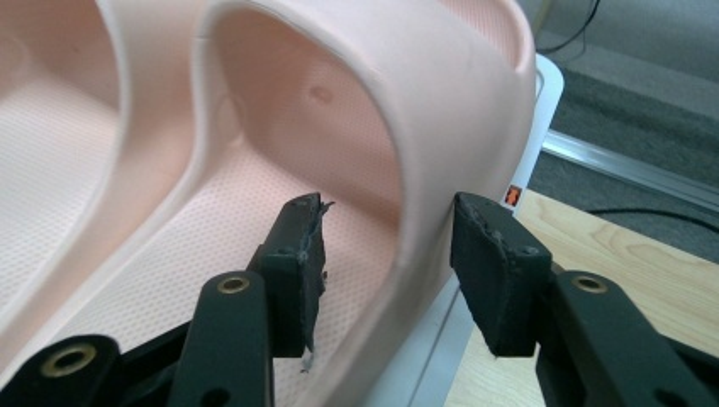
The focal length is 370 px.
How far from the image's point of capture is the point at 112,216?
0.153m

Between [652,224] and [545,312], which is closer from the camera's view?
[545,312]

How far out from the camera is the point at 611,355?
52 mm

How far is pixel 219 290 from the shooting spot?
0.218 feet

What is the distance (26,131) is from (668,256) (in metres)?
0.453

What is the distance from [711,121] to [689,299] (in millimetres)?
1265

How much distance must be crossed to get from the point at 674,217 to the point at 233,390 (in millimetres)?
1314

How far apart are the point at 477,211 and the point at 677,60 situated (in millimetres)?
1666

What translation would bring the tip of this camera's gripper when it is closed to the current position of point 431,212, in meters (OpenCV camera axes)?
(0.010, -0.004, -0.018)

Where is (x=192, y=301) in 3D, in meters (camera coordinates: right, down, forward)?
(-0.063, 0.037, 0.139)

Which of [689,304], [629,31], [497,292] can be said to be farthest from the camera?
[629,31]

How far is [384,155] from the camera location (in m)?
0.157

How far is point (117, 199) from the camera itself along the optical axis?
15.3 centimetres

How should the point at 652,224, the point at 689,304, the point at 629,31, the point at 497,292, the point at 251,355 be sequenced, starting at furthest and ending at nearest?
the point at 629,31
the point at 652,224
the point at 689,304
the point at 497,292
the point at 251,355

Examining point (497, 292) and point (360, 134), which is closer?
point (497, 292)

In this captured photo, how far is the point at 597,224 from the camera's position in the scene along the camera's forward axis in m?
0.328

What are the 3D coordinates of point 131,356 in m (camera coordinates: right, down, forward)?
(-0.038, 0.026, 0.061)

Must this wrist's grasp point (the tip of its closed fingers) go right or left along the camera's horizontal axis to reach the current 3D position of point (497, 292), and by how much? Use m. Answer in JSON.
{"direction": "right", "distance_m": 0.020}

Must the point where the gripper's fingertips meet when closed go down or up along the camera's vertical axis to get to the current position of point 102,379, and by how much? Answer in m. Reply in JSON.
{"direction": "down", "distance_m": 0.018}

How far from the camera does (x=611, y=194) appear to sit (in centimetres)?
105.7

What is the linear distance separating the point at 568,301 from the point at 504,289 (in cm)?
1.2

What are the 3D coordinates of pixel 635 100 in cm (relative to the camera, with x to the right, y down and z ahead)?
(92.0, -34.1, 121.8)

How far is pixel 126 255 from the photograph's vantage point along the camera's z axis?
5.88 inches

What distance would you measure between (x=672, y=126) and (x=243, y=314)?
1521mm

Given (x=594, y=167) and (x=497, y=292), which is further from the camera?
(x=594, y=167)

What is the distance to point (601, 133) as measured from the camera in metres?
1.163

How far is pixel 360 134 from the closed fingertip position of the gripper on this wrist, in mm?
60
